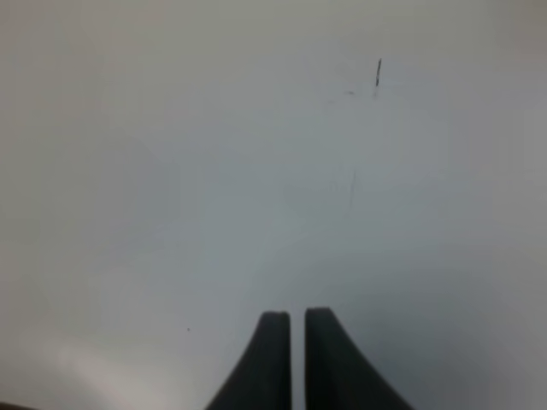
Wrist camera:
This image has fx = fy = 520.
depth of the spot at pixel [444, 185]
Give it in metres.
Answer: 0.350 metres.
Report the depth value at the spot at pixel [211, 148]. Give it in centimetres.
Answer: 34.7 centimetres.
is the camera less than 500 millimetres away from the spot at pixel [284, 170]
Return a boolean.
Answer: True
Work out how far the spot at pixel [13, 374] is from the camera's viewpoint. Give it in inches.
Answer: 11.6 inches.
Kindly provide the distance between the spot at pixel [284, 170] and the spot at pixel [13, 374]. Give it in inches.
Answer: 7.9 inches.
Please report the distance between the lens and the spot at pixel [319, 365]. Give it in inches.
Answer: 3.7 inches.
